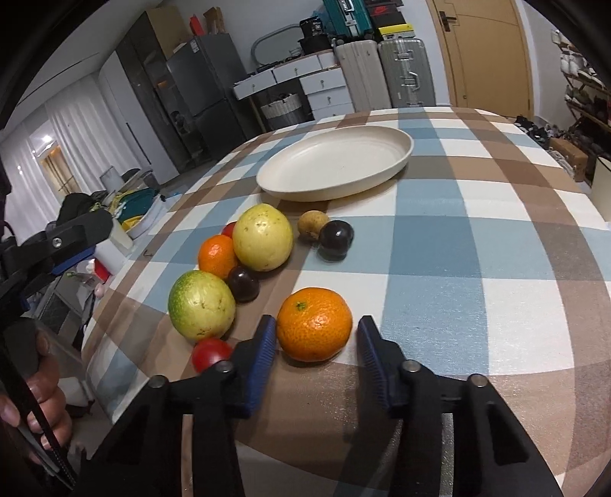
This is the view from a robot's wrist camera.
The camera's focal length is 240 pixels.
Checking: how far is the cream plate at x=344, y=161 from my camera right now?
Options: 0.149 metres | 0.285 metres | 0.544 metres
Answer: 0.285 metres
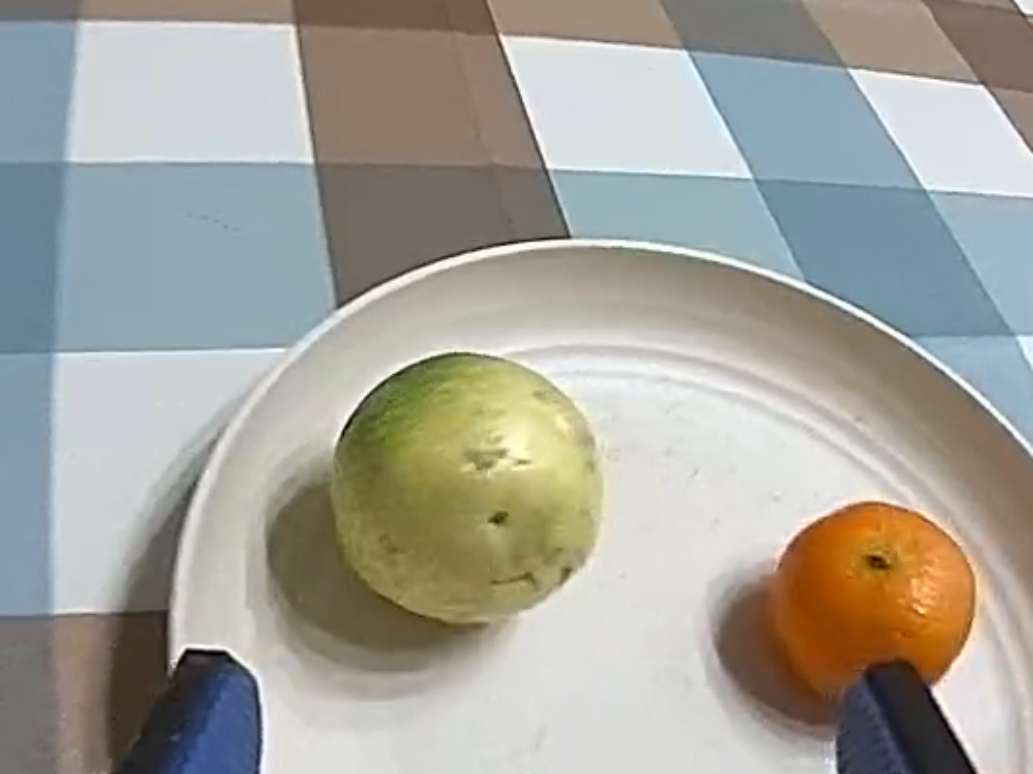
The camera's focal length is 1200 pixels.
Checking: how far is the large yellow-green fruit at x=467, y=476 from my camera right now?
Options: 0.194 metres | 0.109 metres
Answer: 0.194 metres
